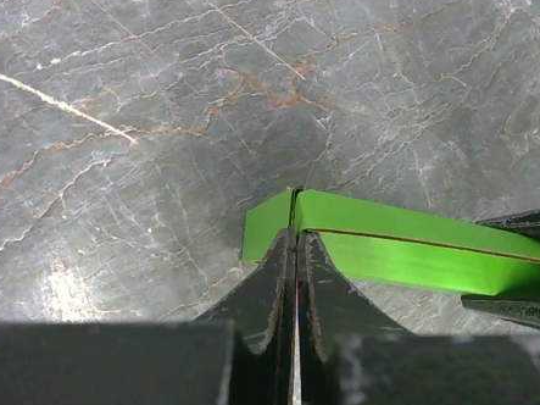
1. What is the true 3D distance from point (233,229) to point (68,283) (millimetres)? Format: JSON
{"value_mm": 75}
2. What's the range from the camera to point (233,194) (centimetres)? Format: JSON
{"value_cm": 23.2}
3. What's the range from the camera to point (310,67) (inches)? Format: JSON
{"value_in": 9.6}
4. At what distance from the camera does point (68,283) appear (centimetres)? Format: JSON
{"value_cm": 21.5}
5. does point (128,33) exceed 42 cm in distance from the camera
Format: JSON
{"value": false}
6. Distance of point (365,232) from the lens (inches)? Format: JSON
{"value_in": 5.7}
